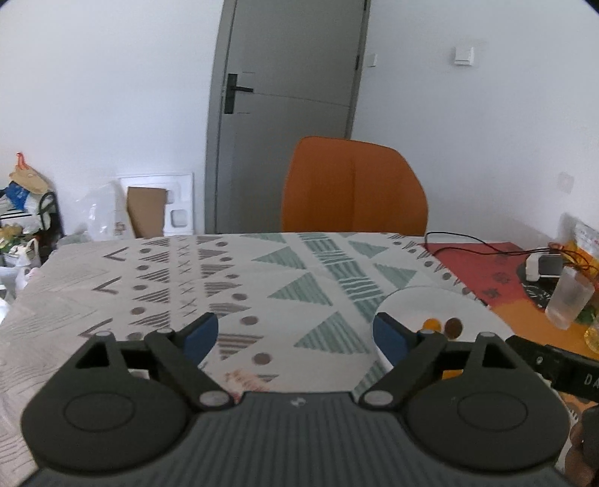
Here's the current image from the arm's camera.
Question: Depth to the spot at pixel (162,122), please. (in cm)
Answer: 132.4 centimeters

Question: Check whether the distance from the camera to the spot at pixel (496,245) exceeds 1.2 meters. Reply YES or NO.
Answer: NO

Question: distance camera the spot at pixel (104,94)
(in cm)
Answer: 111.7 centimeters

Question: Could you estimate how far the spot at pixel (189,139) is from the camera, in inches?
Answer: 56.0 inches

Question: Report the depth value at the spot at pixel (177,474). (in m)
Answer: 0.033 meters

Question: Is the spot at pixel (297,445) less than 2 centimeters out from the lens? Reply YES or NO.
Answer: NO

